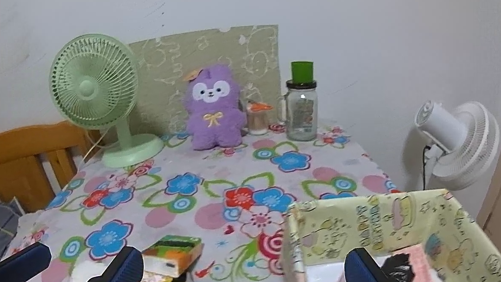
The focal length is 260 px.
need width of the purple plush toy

5.0 inches.

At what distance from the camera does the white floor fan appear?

21.5 inches.

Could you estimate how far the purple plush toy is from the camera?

23.4 inches.

